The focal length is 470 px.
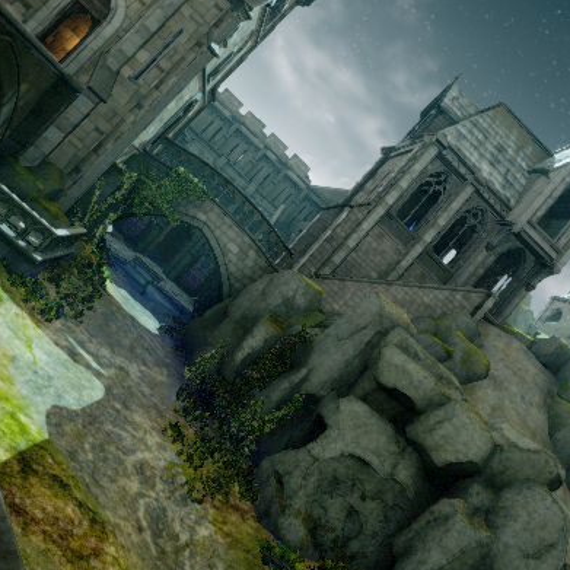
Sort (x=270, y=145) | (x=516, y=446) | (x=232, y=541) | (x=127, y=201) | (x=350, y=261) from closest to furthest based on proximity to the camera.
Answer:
(x=232, y=541) < (x=516, y=446) < (x=127, y=201) < (x=350, y=261) < (x=270, y=145)

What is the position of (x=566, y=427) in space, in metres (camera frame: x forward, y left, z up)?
(21.70, -12.43, -6.16)

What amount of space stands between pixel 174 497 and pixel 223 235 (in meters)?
13.4

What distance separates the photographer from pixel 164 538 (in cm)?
1141

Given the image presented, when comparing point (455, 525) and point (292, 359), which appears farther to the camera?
point (292, 359)

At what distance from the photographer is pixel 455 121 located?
31692mm

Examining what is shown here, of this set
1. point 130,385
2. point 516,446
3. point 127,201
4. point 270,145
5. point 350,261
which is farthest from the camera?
point 270,145

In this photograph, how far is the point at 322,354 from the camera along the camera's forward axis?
1892 cm

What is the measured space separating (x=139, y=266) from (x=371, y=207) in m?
18.8

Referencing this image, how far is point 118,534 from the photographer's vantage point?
9.57 metres

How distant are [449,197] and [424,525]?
19768 mm

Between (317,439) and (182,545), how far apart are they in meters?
5.22

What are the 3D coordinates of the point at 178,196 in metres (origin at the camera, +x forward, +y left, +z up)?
(22.74, 5.30, 4.50)

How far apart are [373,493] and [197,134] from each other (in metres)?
33.3

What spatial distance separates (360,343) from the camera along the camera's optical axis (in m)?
18.2

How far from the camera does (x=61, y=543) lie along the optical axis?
7.94 meters

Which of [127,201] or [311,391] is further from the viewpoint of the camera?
[127,201]

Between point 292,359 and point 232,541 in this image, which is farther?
point 292,359

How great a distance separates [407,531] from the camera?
14299 millimetres

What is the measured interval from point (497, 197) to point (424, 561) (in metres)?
21.9

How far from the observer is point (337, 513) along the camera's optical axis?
14.7m

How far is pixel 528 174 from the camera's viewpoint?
99.0 ft

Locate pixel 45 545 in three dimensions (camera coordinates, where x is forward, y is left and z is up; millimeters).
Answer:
(7611, 3668, -3936)
